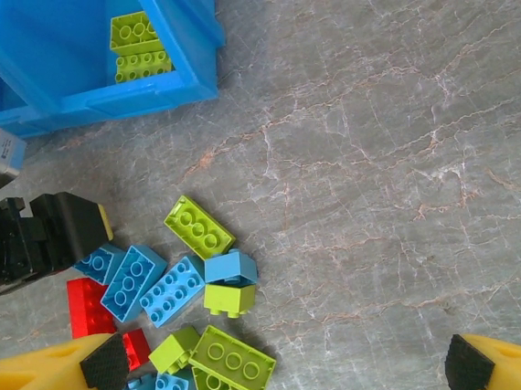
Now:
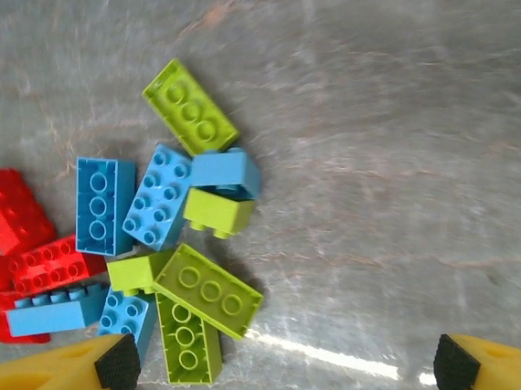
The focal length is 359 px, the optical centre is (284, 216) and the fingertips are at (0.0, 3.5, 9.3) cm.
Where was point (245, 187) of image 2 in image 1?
[244, 276]
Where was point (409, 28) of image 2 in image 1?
[338, 142]
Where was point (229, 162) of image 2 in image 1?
[230, 260]
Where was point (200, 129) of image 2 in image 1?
[207, 240]
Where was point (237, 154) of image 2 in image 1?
[234, 254]
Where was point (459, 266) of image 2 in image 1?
[419, 305]
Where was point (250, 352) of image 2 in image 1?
out of view
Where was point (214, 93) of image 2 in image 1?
[213, 212]
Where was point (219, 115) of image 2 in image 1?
[219, 227]
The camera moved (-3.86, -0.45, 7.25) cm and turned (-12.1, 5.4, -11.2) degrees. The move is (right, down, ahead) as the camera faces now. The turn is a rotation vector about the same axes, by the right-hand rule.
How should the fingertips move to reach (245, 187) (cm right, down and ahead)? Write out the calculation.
Match in image 1: (244, 276)
Lens distortion: small
With the camera's turn undone = (244, 276) rotated by (12.1, -5.4, 11.2) degrees = (206, 188)
Disparity in x = 206 − 245 = -39 px
Pixels from centre = 206 − 284 = -78 px
Depth = (focal length × move right − pixels from centre × move ahead) ÷ disparity = (359 × (-3.86) − (-78) × 7.25) ÷ (-39) = (-1385.74 − (-565.5)) ÷ (-39) = -820.24 ÷ (-39) = 21.0 cm
Right of the camera = (x − centre x) × depth ÷ focal length = (245 − 284) × 21.0 ÷ 359 = -2.3 cm
Down from the camera = (y − centre y) × depth ÷ focal length = (187 − 216) × 21.0 ÷ 359 = -1.7 cm
Offset = (right, down, depth) − fingertips = (-2.3, -1.7, 21.0) − (0.0, 3.5, 9.3) = (-2.3, -5.2, 11.7) cm
If I closed now, would that point be between the fingertips? no
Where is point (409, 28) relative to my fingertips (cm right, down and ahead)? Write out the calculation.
Match in image 1: (338, 142)
Lens distortion: small
With the camera's turn undone = (338, 142) rotated by (12.1, -5.4, 11.2) degrees = (328, 70)
Disparity in x = 328 − 409 = -81 px
Pixels from centre = 328 − 284 = 44 px
Depth = (focal length × move right − pixels from centre × move ahead) ÷ disparity = (359 × (-3.86) − 44 × 7.25) ÷ (-81) = (-1385.74 − 319) ÷ (-81) = -1704.74 ÷ (-81) = 21.0 cm
Right of the camera ≈ 7.4 cm
Down from the camera ≈ -11.1 cm
Offset = (right, down, depth) − fingertips = (7.4, -11.1, 21.0) − (0.0, 3.5, 9.3) = (7.4, -14.6, 11.7) cm
If I closed now, would that point be between the fingertips? no
